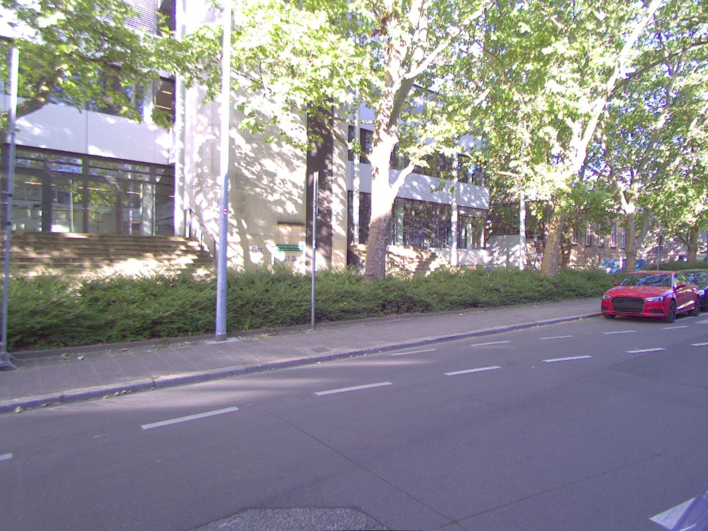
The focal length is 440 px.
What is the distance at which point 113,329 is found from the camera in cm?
741

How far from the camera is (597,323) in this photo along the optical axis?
446 inches

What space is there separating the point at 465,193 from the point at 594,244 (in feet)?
90.6

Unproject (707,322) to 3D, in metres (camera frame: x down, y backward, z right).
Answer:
(1.44, -11.04, 9.20)

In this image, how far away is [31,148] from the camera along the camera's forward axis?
1721 cm

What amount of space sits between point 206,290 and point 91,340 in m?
2.34

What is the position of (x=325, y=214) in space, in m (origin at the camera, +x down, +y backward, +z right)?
(-2.14, -19.26, -1.22)

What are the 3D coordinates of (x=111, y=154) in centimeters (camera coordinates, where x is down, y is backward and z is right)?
(-443, -1857, -1000)

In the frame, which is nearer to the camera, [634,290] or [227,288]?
[227,288]

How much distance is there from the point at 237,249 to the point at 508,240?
3474 centimetres

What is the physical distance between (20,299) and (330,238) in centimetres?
1320

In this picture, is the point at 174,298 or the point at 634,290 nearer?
the point at 174,298

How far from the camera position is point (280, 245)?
58.9 ft

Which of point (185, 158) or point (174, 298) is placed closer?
point (174, 298)

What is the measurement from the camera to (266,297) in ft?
30.7

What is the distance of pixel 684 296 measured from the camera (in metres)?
12.2

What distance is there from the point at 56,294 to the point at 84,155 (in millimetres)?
13424

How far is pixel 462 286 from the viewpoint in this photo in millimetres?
13172

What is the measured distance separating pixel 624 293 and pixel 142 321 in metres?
12.2

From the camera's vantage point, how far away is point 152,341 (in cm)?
758

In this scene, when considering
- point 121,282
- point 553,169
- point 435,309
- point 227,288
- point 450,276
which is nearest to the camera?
point 121,282

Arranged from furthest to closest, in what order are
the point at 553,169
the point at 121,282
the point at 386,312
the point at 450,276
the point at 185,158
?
the point at 185,158 > the point at 553,169 > the point at 450,276 > the point at 386,312 > the point at 121,282

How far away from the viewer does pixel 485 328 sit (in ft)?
32.9
